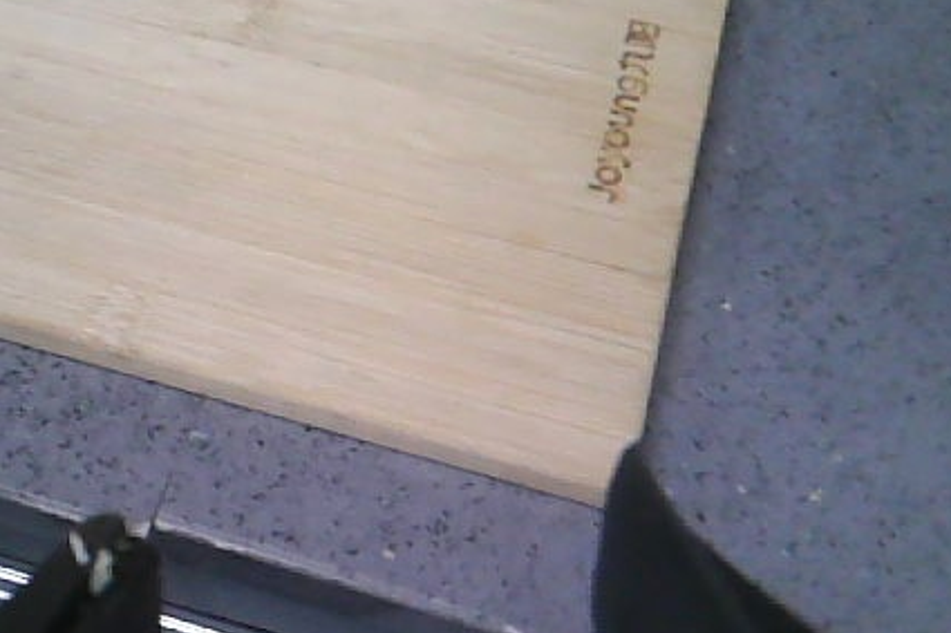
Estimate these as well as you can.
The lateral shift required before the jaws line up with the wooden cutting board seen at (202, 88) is 5.0 cm left.
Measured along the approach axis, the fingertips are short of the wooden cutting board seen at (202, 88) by 23.9 cm.
